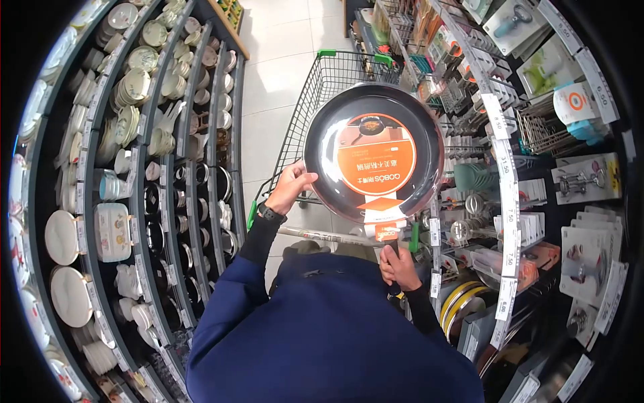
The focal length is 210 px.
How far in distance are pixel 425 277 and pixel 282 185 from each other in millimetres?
862

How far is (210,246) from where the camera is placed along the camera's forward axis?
3.888 feet

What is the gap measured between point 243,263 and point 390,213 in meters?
0.330

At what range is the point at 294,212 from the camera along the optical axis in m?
1.574

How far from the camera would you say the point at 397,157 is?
417mm

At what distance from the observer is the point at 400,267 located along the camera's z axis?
395 mm

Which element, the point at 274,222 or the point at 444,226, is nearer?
the point at 274,222

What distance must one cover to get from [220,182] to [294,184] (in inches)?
49.72

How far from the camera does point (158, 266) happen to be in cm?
77.8

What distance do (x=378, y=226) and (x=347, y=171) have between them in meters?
0.134

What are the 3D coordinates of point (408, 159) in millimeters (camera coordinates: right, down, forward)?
(176, -108, 412)

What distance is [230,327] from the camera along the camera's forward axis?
23.0 centimetres

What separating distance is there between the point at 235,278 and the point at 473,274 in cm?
114.9

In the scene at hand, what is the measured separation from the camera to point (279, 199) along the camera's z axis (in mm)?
407

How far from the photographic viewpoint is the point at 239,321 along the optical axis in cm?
24.6

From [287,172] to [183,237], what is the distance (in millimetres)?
904

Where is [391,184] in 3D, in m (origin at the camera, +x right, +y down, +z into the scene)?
(0.140, -0.055, 0.435)

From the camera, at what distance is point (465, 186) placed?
0.622 m

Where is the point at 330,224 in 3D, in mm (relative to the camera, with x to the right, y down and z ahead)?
(23, 113, 1596)
